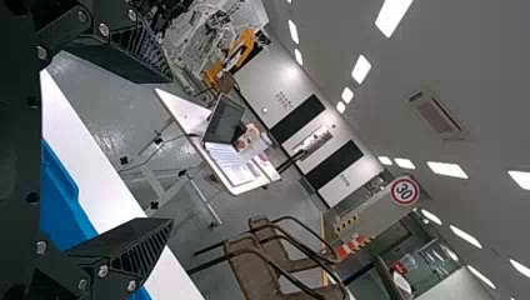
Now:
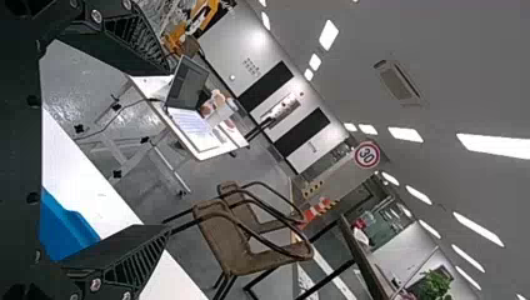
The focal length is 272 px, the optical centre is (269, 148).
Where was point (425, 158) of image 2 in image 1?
[471, 195]
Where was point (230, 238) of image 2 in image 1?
[260, 276]
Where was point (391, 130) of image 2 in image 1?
[431, 165]
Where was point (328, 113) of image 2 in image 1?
[361, 145]
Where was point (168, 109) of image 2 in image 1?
[205, 144]
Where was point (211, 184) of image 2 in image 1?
[243, 217]
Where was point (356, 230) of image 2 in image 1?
[396, 275]
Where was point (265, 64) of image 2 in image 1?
[297, 97]
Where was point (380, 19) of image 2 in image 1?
[415, 53]
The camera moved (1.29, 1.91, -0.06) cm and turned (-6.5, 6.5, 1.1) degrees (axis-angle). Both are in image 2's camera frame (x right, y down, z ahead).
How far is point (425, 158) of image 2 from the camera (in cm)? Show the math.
Match in image 1: (471, 195)
Lens distortion: small
Without the rotation = (471, 195) rotated by (6.5, -6.5, -1.1) degrees = (425, 158)
Parallax in x = 425 - 425 = 0 px, too small to triangulate
Depth by eye ~ 518.6 cm
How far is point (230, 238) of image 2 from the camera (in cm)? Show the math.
Match in image 1: (260, 276)
Lens distortion: small
Without the rotation = (260, 276) rotated by (6.5, -6.5, -1.1) degrees = (232, 241)
Parallax in y = 241 - 238 = 3 px, too small to triangulate
Depth by eye ~ 154.4 cm
